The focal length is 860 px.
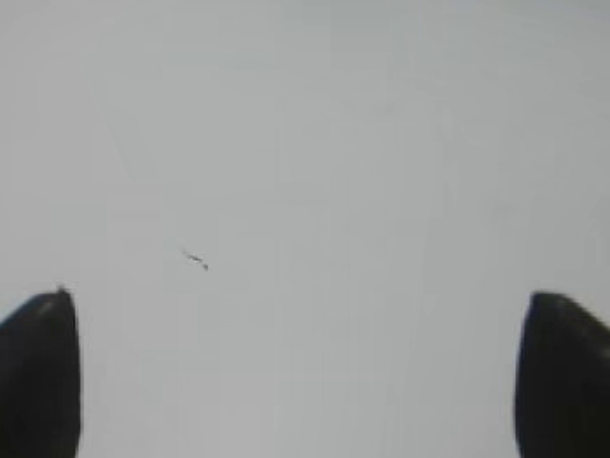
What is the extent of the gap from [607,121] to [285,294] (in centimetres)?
19.7

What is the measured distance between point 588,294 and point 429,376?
83 millimetres

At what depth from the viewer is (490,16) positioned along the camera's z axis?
0.500 m

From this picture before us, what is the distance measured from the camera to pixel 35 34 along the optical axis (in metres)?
0.485

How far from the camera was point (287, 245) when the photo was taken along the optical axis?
406 millimetres

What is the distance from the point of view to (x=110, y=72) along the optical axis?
0.469m

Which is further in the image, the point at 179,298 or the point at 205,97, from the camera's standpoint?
the point at 205,97

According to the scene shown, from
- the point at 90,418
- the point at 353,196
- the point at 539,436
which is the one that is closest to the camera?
the point at 539,436

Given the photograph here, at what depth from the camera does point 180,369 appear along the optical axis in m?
0.370

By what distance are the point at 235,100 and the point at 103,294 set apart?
132 millimetres

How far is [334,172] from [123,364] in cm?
13.9

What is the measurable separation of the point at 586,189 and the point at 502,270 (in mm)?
67

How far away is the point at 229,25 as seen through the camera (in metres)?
0.494

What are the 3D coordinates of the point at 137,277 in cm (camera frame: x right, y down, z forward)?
(-7.7, 2.2, 39.5)

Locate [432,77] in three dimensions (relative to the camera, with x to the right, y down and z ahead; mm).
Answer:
(71, -84, 471)

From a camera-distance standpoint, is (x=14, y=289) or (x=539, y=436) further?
(x=14, y=289)

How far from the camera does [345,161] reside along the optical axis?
435 mm

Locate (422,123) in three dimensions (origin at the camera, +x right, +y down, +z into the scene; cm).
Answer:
(6.2, -5.6, 45.1)

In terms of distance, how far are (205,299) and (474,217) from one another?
0.438 feet

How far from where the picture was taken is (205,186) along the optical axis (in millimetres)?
425

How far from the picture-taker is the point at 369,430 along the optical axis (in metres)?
0.356

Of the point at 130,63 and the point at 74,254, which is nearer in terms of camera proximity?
the point at 74,254

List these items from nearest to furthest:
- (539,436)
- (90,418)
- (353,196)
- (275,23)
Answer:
(539,436) < (90,418) < (353,196) < (275,23)
